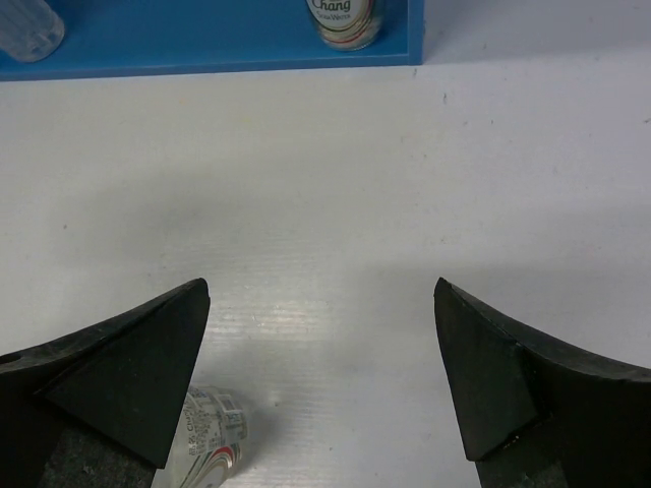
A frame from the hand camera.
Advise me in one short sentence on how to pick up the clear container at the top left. Grip it gently around its sides so that it doesn't get crushed or slip.
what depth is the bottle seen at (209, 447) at 0.201 meters.
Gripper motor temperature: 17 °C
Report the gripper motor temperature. 17 °C
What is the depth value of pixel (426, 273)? 0.278 meters.
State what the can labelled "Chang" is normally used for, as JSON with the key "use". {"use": "holding a drink"}
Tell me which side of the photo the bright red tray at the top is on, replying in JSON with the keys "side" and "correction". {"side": "left", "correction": "The tray at the top is blue, not bright red."}
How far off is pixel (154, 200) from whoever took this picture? 0.340 meters.
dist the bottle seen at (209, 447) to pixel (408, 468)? 0.121 meters.
